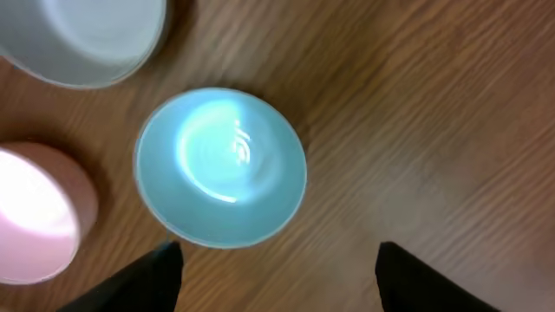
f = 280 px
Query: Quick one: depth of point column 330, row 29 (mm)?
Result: 216
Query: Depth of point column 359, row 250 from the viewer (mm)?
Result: 283
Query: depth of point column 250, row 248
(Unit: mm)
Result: 281
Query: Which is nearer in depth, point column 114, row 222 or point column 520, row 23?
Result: point column 520, row 23
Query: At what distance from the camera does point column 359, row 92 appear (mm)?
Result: 232
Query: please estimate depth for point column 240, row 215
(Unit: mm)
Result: 246
